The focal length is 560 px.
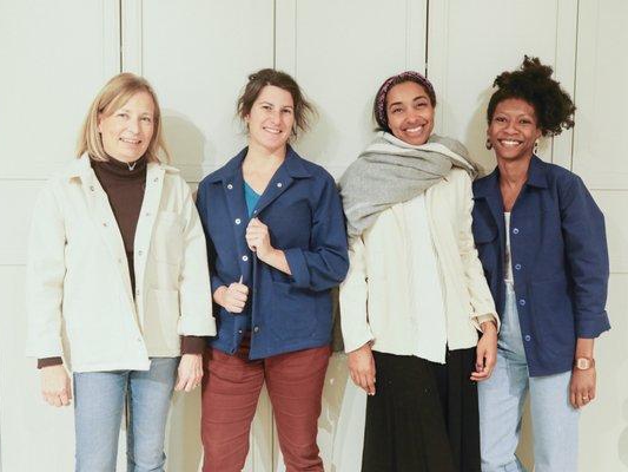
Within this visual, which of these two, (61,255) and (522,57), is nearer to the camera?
(61,255)

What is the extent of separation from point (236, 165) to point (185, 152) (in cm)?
33

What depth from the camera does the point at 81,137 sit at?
5.33 feet

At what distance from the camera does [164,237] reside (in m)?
1.60

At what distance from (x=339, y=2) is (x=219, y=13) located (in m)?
0.42

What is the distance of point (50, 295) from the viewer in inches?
59.7

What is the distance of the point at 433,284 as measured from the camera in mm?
1681

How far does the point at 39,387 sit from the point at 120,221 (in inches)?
32.7

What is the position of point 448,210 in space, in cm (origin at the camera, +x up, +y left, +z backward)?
(8, -41, -172)

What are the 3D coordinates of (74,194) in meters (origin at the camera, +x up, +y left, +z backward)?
(0.11, 0.65, -1.54)

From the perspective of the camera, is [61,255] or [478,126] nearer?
[61,255]

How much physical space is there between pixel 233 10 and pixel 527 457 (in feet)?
6.37

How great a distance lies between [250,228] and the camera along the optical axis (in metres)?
1.62

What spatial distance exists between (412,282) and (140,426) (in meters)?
0.91

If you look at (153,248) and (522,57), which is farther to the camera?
(522,57)

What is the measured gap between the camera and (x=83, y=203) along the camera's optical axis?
5.02ft

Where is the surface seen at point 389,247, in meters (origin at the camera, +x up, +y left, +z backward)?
(-0.03, -0.23, -1.70)

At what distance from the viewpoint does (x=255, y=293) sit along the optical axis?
5.50ft

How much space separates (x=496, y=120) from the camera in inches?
72.0

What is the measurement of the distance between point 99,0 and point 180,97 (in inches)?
16.1

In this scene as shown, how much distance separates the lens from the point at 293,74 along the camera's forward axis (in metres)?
1.98
